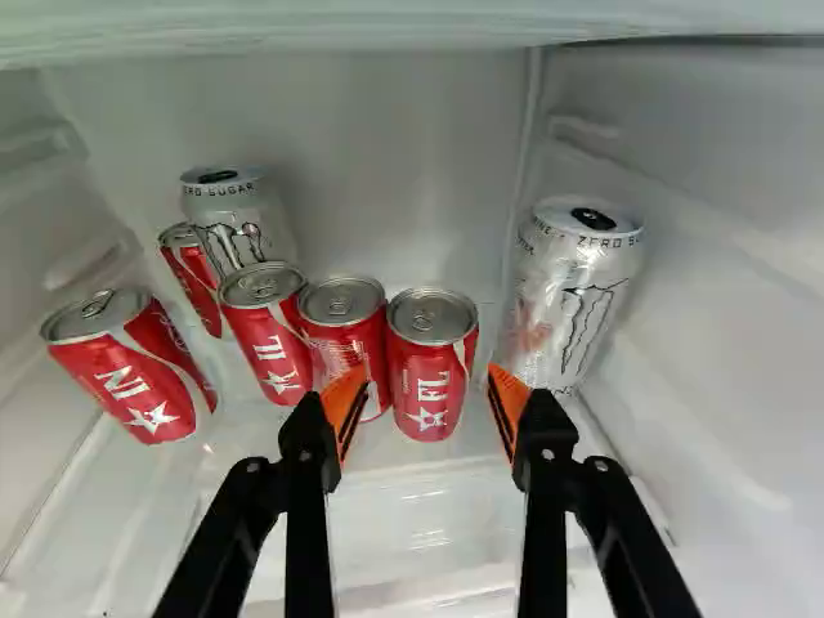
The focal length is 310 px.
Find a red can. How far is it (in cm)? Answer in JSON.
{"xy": [431, 359], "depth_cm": 17.0}
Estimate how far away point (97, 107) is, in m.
0.22
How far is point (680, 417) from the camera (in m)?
0.17
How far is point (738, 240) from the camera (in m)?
0.13
